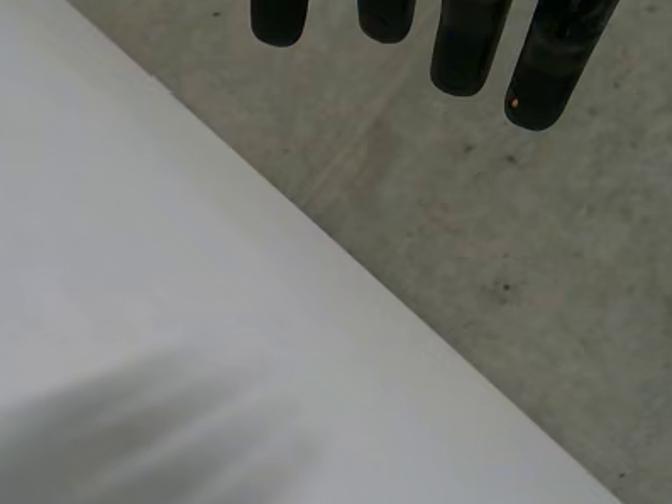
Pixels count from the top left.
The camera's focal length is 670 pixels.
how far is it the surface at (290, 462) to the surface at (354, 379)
They're about 0.130m apart.
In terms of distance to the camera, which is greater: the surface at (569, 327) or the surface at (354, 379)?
My answer is the surface at (569, 327).
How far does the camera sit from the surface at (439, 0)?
Looks like 0.648m.
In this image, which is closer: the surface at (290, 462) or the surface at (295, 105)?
It's the surface at (290, 462).
